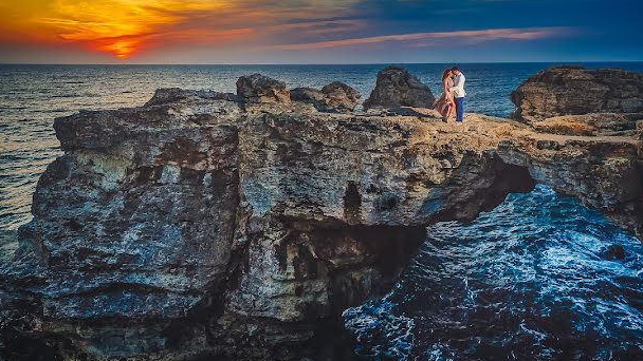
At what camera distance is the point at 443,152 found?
46.8 feet

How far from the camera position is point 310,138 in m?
14.9

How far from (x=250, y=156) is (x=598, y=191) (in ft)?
42.6

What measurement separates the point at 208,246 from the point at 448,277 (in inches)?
516

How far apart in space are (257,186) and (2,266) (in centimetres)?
1090

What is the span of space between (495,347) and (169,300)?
13.5m

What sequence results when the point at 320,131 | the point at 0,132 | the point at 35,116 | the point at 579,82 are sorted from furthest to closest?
the point at 35,116
the point at 0,132
the point at 579,82
the point at 320,131

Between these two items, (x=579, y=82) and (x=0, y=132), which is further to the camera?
(x=0, y=132)

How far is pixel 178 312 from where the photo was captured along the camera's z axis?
1518 cm

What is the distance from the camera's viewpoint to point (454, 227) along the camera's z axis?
2665cm

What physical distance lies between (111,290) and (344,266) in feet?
30.0

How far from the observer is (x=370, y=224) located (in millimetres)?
14893

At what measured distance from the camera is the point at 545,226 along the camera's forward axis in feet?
84.5

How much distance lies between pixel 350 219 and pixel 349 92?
9.51 m

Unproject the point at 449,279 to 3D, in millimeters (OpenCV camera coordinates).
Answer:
(7243, 5459, 20601)

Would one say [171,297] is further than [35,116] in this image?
No

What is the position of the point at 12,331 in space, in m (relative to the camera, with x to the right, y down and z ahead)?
(-11.70, 5.69, 15.74)

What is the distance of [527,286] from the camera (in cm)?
1923

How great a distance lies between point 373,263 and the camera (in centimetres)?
1736

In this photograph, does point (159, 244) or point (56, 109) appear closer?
point (159, 244)

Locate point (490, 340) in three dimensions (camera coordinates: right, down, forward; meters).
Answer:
(7.45, 6.96, 16.24)

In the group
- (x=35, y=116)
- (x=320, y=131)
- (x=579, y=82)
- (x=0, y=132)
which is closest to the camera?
(x=320, y=131)

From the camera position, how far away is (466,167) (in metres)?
14.4
